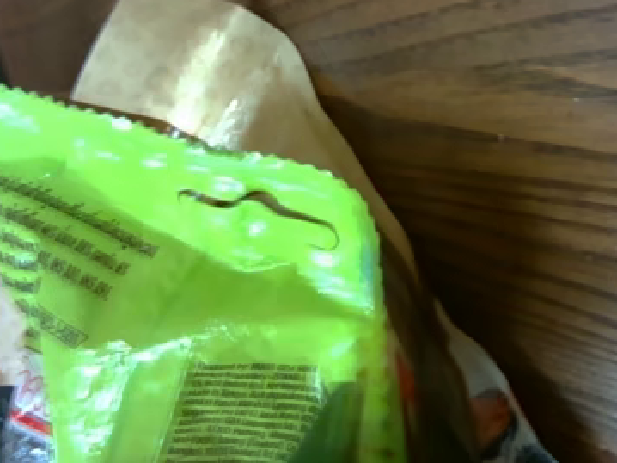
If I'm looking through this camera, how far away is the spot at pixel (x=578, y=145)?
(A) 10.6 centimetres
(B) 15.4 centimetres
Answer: (A) 10.6 centimetres
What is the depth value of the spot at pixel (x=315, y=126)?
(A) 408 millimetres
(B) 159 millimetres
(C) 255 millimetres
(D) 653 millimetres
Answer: (B) 159 millimetres
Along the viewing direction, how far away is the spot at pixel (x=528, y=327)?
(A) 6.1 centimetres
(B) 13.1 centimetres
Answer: (B) 13.1 centimetres
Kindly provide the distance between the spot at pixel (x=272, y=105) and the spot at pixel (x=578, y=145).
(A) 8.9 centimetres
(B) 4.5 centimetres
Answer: (A) 8.9 centimetres
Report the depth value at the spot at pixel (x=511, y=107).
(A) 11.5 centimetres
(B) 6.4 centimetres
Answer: (A) 11.5 centimetres
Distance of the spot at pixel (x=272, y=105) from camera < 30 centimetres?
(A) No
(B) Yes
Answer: (B) Yes
